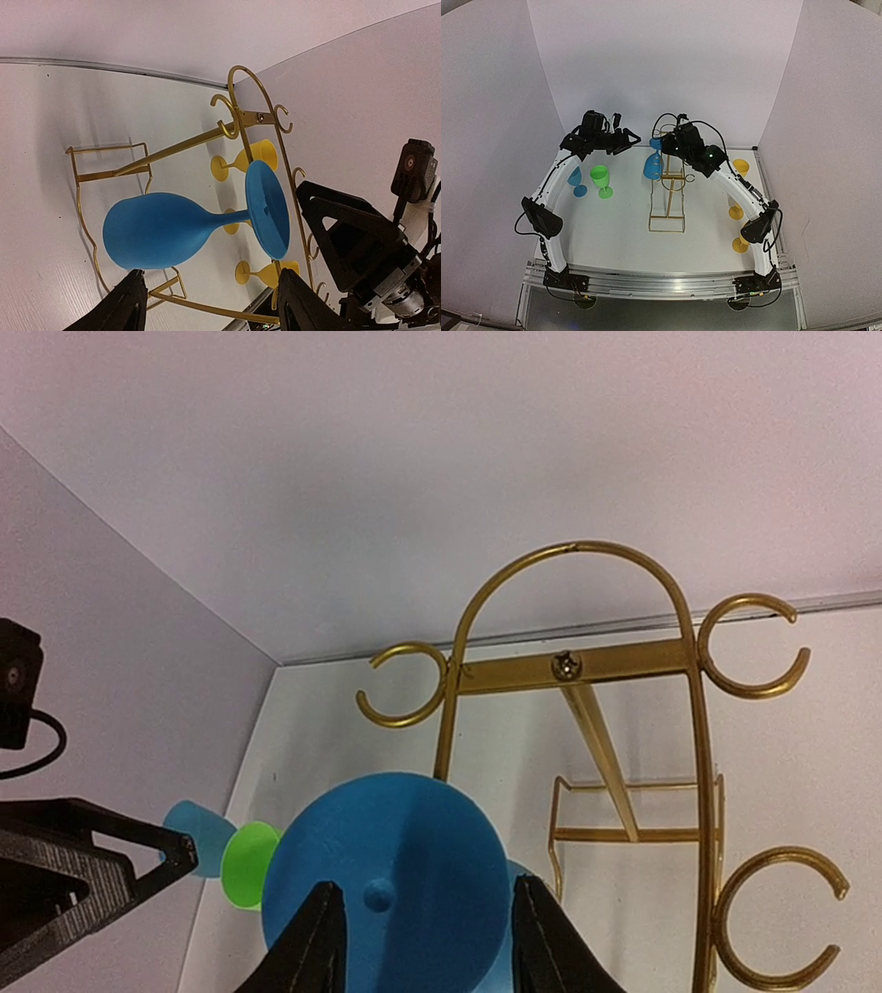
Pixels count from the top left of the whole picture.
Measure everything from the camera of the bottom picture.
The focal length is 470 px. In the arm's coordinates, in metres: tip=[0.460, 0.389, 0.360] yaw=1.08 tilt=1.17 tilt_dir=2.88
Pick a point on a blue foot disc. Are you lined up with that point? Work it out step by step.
Blue foot disc: at (388, 890)
Spot straight below the gripper: (469, 914)
Error right in the picture ≈ -0.023 m
Error up in the picture ≈ 0.008 m
Picture right, in the arm's axes = (cos(yaw), sin(yaw)) = (cos(1.08), sin(1.08)) = (0.471, 0.882)
Picture up, in the arm's axes = (-sin(yaw), cos(yaw)) = (-0.882, 0.471)
Move = error right · picture right + error up · picture up = -0.023 · (0.471, 0.882) + 0.008 · (-0.882, 0.471) = (-0.018, -0.017) m
New position = tip + move = (0.460, 0.389) + (-0.018, -0.017) = (0.442, 0.372) m
Distance to move = √((-0.018)² + (-0.017)²) = 0.025 m
Lined up (within 0.02 m)? 0.025 ≥ 0.02, so no
